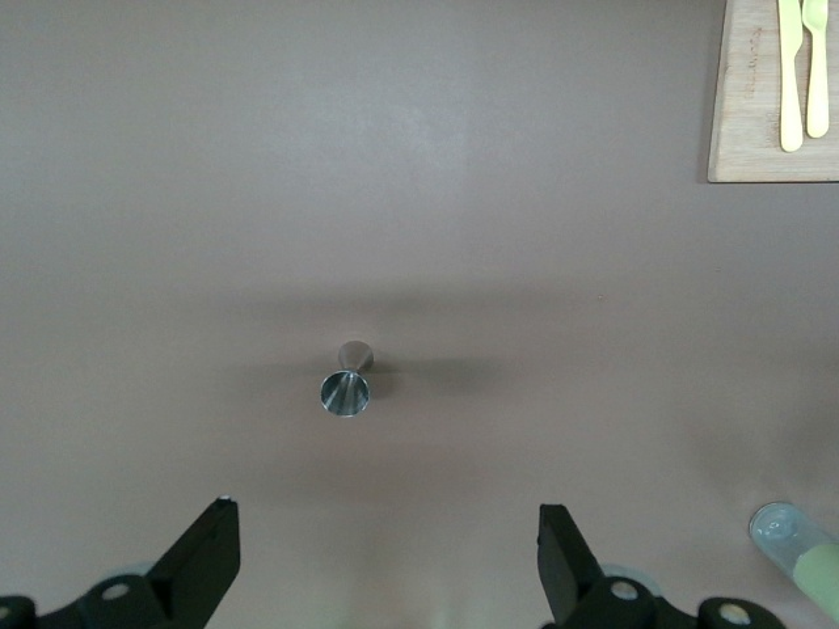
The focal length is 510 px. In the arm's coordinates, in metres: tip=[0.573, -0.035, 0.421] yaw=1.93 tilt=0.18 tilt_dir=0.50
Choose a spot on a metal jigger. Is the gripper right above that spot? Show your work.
Metal jigger: pixel (345, 392)
Where the gripper would land: (404, 275)
Error right in the picture ≈ -0.059 m
Error up in the picture ≈ -0.093 m
Picture right, in the arm's axes = (cos(yaw), sin(yaw)) = (cos(1.93), sin(1.93)) = (-0.352, 0.936)
Picture up, in the arm's axes = (-sin(yaw), cos(yaw)) = (-0.936, -0.352)
Move = error right × picture right + error up × picture up = -0.059 × (-0.352, 0.936) + (-0.093) × (-0.936, -0.352) = (0.108, -0.022) m
Goal = tip + move = (0.573, -0.035) + (0.108, -0.022) = (0.681, -0.057) m
Length of the move = √(0.108² + (-0.022)²) = 0.110 m
Lined up (within 0.02 m)? 0.110 ≥ 0.02, so no
